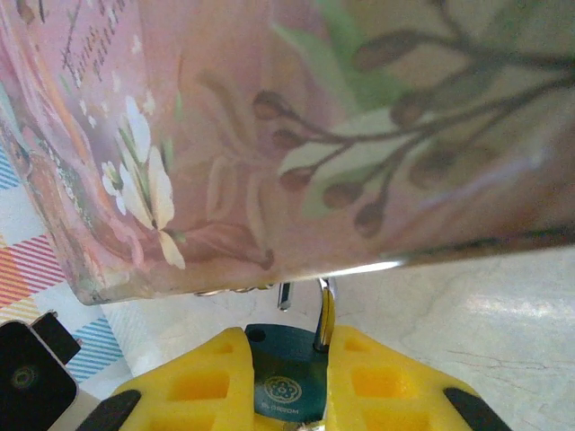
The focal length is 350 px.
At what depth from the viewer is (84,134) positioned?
79mm

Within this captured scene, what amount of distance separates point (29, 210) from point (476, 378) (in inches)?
26.57

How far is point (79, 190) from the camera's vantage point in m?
0.096

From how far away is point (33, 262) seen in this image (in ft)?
1.903

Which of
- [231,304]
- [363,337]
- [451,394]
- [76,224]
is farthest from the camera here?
[231,304]

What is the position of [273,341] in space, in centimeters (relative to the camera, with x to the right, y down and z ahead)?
(-0.2, 3.0, 8.4)

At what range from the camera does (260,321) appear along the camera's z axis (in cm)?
22.8

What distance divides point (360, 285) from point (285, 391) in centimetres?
8.5

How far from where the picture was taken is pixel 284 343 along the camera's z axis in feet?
0.275

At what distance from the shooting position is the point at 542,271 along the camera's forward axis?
103 millimetres

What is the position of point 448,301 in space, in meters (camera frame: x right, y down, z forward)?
(0.060, 0.031, 0.127)

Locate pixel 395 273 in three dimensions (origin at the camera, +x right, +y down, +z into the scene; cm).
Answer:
(4.5, 2.2, 14.0)

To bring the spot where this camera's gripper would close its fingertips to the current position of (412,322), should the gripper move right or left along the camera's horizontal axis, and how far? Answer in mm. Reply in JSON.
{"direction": "right", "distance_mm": 51}

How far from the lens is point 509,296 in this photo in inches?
4.40

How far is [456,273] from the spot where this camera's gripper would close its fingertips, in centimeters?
6.7

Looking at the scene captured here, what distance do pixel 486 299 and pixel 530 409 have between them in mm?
42

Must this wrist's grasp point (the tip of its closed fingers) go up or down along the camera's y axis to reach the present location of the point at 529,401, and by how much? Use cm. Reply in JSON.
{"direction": "down", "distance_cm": 2.8}

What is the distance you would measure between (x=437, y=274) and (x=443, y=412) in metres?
0.079

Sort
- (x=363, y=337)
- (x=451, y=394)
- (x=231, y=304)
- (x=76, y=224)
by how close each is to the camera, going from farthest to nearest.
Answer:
1. (x=231, y=304)
2. (x=76, y=224)
3. (x=363, y=337)
4. (x=451, y=394)

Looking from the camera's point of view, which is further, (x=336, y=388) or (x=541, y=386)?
(x=541, y=386)

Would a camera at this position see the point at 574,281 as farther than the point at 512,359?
No

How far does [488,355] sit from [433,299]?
1.01 inches

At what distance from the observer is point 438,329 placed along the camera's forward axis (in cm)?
13.5

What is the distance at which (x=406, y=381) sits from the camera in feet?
0.215

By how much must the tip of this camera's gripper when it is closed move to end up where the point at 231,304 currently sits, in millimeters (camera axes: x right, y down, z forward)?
(-38, 27, 155)

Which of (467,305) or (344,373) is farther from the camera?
(467,305)

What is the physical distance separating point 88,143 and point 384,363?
8.0 centimetres
